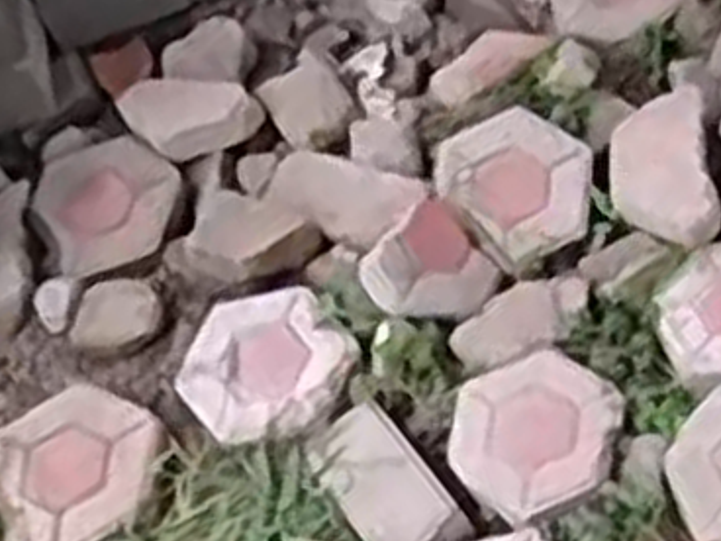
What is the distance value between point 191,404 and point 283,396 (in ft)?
0.353

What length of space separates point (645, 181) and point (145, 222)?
0.636 metres

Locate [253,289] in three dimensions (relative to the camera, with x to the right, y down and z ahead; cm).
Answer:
(-12.9, 2.2, 186.7)

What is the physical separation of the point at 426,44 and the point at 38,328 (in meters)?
0.642

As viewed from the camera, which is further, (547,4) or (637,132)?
(547,4)

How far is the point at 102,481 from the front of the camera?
173.0 centimetres

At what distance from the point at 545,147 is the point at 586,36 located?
9.91 inches

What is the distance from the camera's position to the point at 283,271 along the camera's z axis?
1.871m

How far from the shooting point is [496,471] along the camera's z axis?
66.62 inches

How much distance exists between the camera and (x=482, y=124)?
186.7cm

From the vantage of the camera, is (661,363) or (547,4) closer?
(661,363)

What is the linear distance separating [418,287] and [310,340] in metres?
0.142

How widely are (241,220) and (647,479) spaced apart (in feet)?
1.973

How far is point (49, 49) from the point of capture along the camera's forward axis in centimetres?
214.7

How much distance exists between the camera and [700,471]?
160.8cm

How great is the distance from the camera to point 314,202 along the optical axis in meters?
1.878

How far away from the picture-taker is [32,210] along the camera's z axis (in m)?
1.996

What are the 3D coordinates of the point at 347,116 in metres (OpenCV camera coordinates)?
(-0.016, -0.207, 1.989)

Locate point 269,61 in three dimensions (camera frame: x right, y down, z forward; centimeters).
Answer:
(-12.7, -29.4, 209.5)

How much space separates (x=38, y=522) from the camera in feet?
5.685
